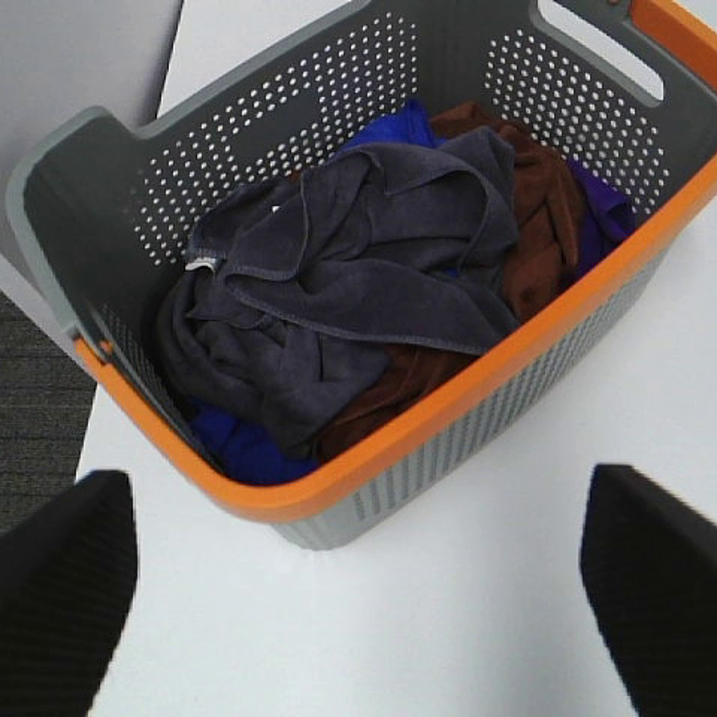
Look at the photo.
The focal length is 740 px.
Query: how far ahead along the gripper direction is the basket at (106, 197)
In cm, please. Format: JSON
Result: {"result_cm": 36.3}
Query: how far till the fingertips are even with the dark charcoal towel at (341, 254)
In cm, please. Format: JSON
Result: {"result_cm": 38.5}
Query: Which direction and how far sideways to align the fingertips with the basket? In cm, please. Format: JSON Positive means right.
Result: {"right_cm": -15.2}
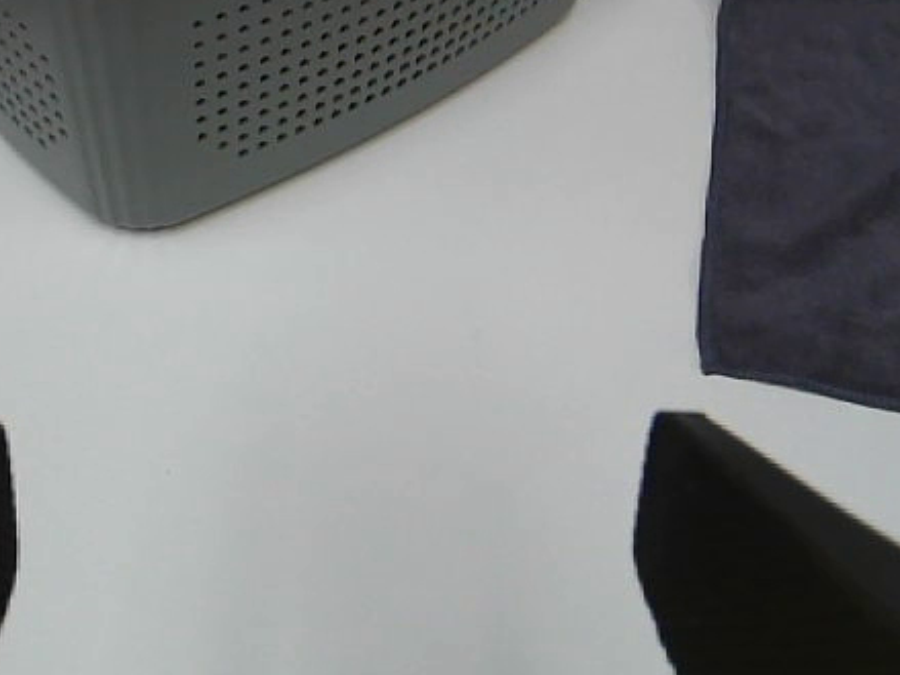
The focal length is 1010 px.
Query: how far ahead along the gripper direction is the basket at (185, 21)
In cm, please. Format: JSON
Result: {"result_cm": 28.3}
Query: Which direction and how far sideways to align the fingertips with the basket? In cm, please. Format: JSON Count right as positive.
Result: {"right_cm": -4.8}
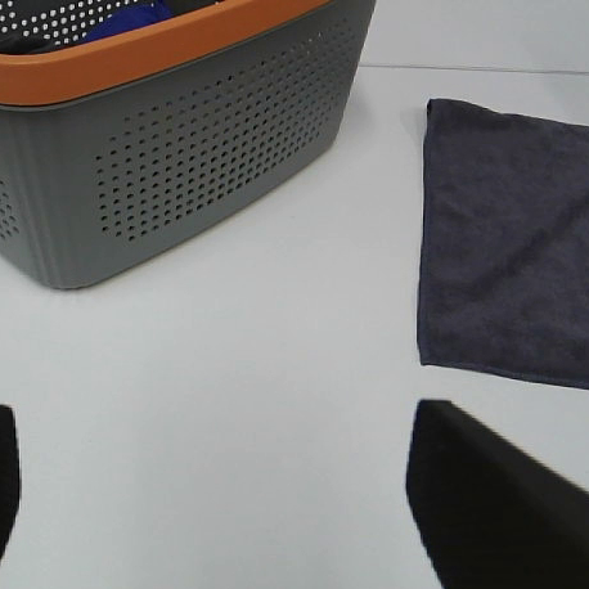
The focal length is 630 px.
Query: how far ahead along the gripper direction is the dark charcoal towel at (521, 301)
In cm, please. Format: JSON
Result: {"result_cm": 34.0}
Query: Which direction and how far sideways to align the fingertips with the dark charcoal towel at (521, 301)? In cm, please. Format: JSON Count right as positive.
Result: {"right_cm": 23.8}
